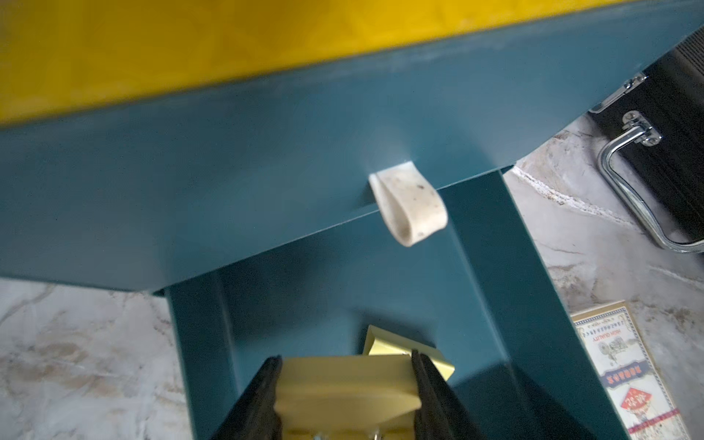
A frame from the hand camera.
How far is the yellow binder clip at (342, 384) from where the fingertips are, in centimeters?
1.8

